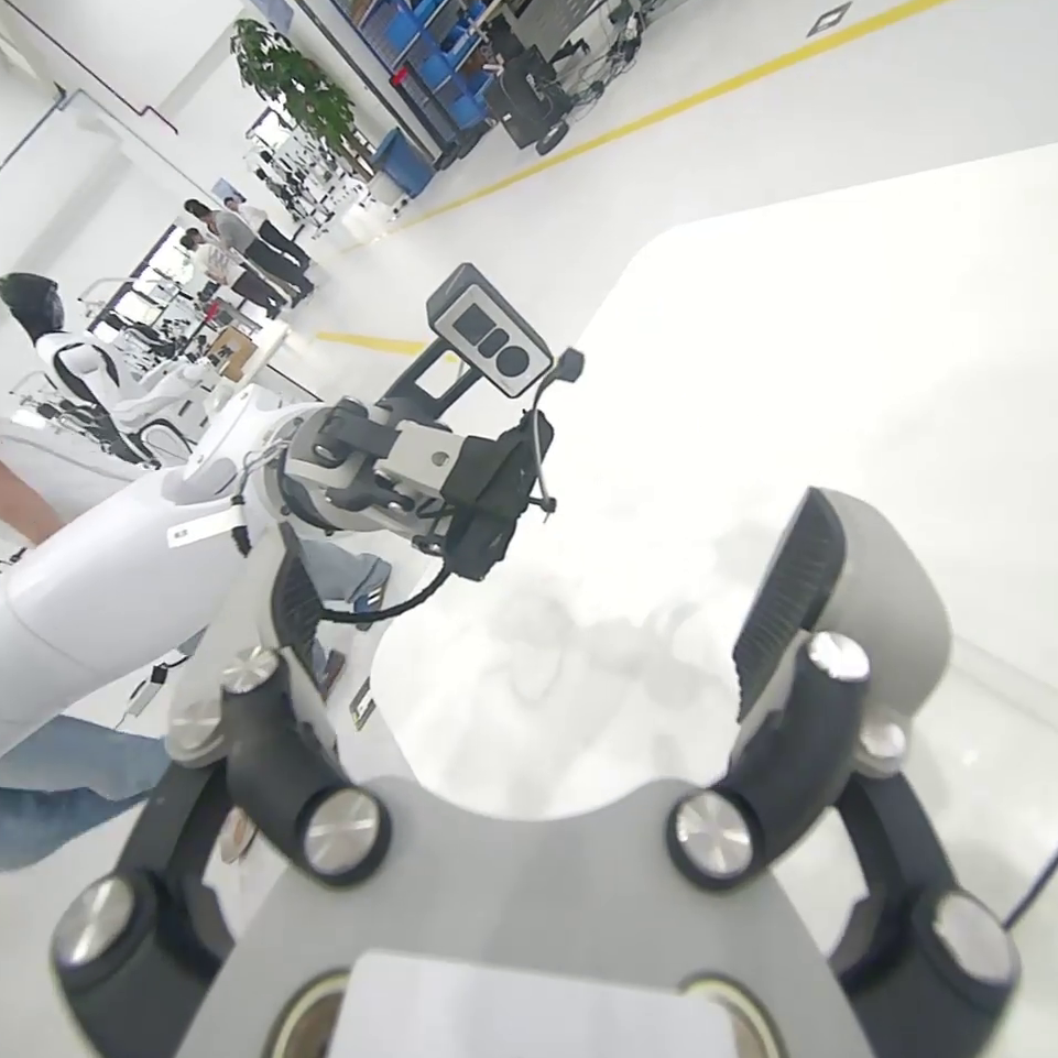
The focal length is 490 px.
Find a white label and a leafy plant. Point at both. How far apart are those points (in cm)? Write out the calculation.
White label: pixel (423, 1029), depth ≈ 4.3 cm
Leafy plant: pixel (276, 68), depth ≈ 441.2 cm
Difference across the image ≈ 445.4 cm
Depth difference = 441.2 − 4.3 = 436.9 cm
Distance = √(difference across the image² + depth difference²) = √(445.4² + 436.9²) = 623.9 cm
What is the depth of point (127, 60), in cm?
485.7
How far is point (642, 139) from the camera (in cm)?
248.4
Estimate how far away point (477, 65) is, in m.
4.089
